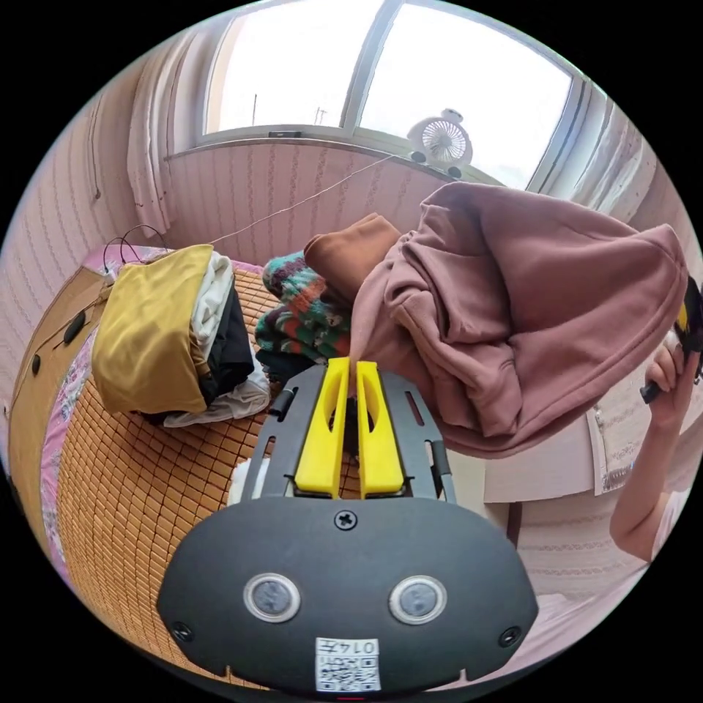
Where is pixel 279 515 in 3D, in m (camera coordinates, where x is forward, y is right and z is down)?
(0.045, -0.021, 0.044)

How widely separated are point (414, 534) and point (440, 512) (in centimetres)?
1.0

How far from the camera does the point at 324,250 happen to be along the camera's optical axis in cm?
21.2

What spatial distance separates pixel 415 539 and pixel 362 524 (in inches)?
0.58

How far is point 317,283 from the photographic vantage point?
10.37 inches

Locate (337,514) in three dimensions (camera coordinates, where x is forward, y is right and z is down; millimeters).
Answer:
(47, -5, 43)

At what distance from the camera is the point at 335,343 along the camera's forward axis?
0.279m

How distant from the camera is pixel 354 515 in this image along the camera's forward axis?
4.7 cm

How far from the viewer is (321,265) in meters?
0.217

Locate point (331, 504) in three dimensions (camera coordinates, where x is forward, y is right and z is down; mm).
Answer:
(49, -7, 41)

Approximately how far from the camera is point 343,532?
4.2 cm

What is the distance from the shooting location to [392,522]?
0.045 m

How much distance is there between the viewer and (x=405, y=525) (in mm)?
44

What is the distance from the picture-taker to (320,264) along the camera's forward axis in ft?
0.711
